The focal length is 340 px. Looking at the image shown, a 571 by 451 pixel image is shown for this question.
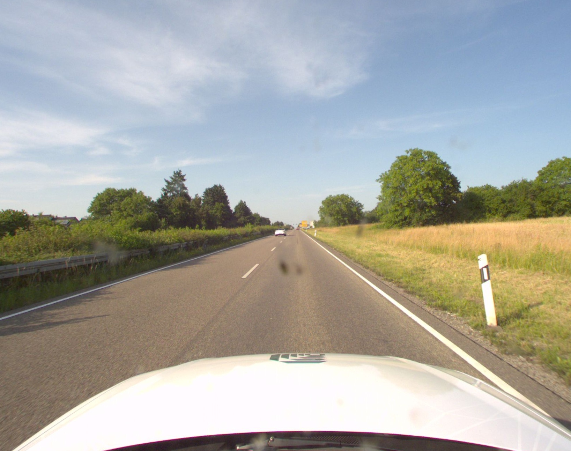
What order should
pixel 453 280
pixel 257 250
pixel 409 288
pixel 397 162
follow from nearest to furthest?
1. pixel 409 288
2. pixel 453 280
3. pixel 257 250
4. pixel 397 162

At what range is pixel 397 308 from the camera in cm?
615

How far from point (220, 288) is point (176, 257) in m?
8.68

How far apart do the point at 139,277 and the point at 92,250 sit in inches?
83.4

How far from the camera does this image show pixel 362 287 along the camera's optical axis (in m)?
8.49

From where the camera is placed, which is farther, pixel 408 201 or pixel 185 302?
pixel 408 201

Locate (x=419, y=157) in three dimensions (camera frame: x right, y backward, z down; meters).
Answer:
(18.33, -45.86, -9.19)

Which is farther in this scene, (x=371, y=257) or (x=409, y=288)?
(x=371, y=257)

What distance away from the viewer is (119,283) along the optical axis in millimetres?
10026

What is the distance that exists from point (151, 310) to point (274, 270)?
19.6 feet

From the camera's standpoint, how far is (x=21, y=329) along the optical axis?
5435mm

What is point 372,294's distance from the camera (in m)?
7.63

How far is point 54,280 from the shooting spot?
9466 millimetres

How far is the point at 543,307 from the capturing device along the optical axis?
6.10 meters

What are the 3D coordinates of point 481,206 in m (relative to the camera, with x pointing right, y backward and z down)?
(30.88, -52.72, -3.02)

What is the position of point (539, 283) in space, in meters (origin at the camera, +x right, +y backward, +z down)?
(6.38, -8.35, 1.43)

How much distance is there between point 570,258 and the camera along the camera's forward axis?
873 cm

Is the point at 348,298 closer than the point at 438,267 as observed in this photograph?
Yes

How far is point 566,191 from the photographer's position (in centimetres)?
5293

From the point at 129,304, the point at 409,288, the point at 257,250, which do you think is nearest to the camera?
the point at 129,304

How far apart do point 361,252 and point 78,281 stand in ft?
46.8

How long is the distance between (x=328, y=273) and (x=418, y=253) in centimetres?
898

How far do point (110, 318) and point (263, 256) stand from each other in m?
12.2
